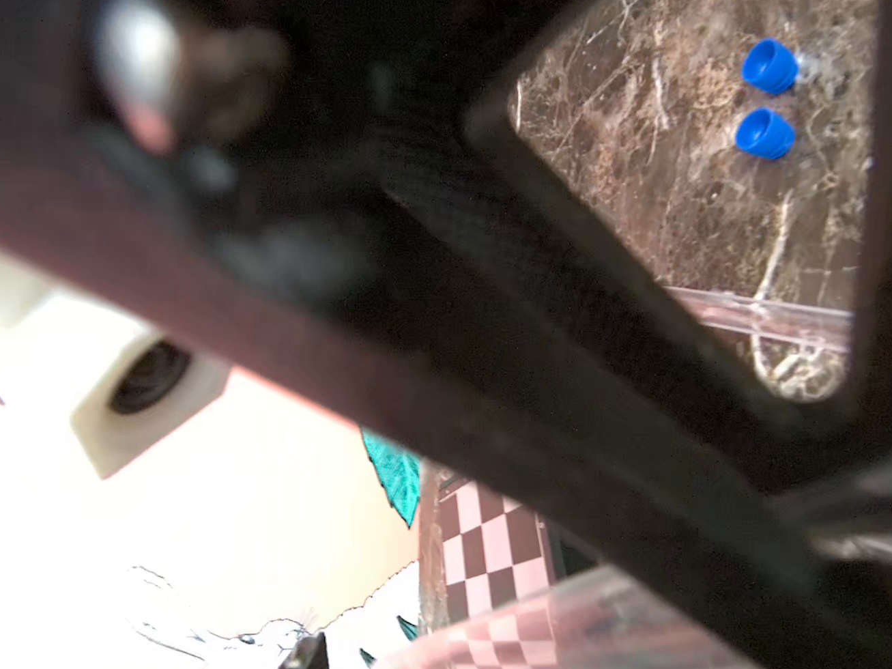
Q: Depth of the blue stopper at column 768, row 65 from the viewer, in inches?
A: 7.6 inches
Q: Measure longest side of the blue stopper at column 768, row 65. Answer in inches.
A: 0.9 inches
